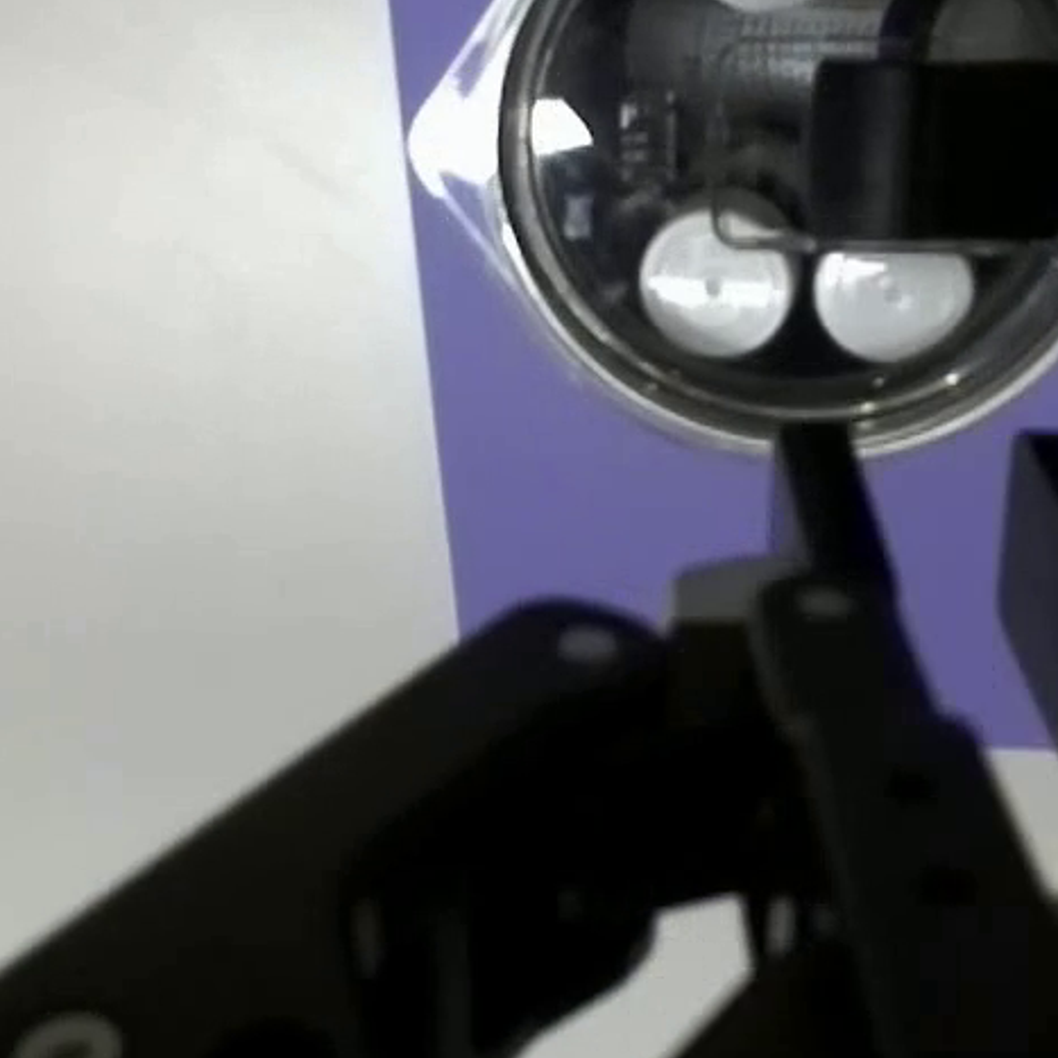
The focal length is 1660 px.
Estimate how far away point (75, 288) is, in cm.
34.4
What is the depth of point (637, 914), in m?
0.12
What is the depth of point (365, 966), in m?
0.09
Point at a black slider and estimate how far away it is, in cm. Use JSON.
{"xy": [948, 148], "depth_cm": 21.3}
